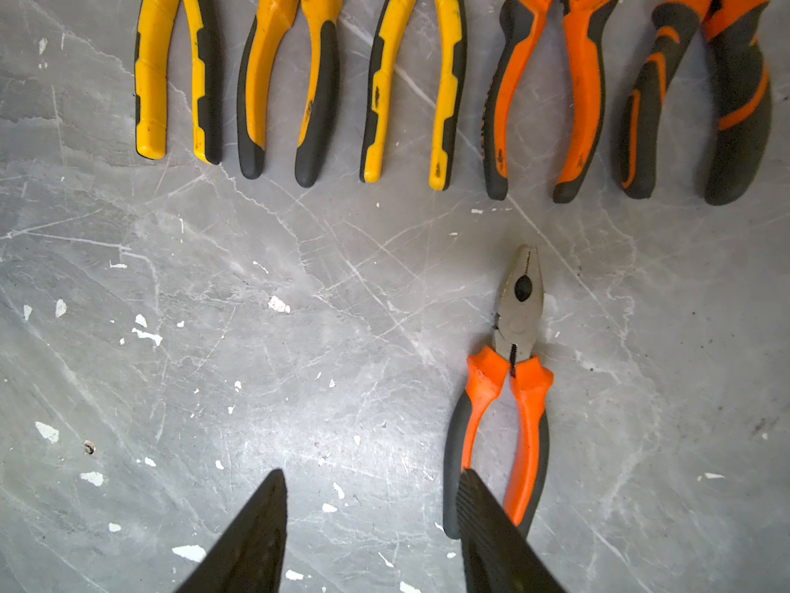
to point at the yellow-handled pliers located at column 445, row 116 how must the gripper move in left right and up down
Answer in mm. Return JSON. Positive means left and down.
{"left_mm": -41, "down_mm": -89}
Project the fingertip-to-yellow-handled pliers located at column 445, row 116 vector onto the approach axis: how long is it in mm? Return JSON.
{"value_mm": 134}
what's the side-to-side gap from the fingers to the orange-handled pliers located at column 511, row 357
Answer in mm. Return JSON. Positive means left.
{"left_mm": -79}
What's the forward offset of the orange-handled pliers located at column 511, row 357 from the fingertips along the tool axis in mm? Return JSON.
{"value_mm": 89}
